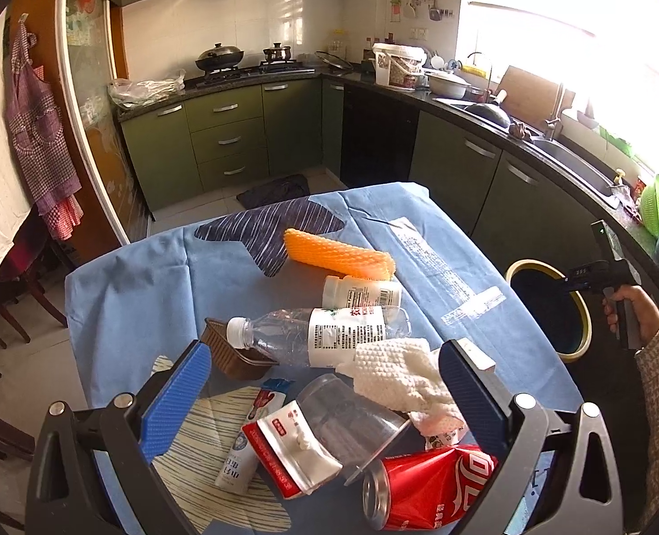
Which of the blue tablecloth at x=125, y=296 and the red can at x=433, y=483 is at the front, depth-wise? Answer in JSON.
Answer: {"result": "red can"}
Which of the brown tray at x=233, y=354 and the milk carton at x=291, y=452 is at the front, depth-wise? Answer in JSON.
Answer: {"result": "milk carton"}
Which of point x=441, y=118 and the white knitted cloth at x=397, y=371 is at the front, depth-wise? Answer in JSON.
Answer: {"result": "white knitted cloth at x=397, y=371"}
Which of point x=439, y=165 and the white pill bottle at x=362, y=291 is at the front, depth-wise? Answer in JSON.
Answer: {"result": "white pill bottle at x=362, y=291"}
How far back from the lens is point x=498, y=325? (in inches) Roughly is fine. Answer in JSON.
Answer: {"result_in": 12}
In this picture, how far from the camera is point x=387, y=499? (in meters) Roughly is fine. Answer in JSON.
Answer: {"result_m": 0.14}
